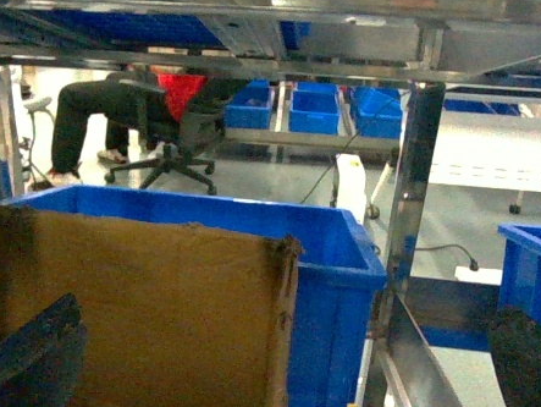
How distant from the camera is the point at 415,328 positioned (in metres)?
0.671

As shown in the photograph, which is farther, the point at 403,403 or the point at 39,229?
the point at 403,403

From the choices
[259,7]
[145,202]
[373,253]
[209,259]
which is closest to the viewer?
[259,7]

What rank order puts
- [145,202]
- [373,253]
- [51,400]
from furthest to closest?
[145,202]
[373,253]
[51,400]

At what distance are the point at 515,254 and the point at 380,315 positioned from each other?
0.236 metres

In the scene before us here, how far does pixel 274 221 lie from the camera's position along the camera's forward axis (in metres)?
0.805

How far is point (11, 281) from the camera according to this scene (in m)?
0.479

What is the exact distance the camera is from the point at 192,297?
449mm

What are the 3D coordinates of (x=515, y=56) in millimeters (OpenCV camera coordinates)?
(183, -110, 375)

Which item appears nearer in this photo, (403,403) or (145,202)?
(403,403)

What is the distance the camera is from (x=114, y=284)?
0.460m

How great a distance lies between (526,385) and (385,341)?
0.792 metres

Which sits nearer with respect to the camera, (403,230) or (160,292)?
(160,292)

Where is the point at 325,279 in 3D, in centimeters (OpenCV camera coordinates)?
(5.3, 7.4, 48.0)

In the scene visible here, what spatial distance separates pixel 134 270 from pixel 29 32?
0.271 meters

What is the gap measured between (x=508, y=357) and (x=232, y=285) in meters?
0.359

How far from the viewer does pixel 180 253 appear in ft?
1.462

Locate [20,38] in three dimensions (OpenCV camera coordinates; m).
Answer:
(-0.268, -0.177, 0.503)

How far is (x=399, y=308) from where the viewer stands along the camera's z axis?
78.7cm

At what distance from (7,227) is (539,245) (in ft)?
2.190

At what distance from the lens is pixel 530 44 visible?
351mm

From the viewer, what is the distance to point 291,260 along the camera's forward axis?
40.0cm

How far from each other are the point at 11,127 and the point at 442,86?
2.354 feet
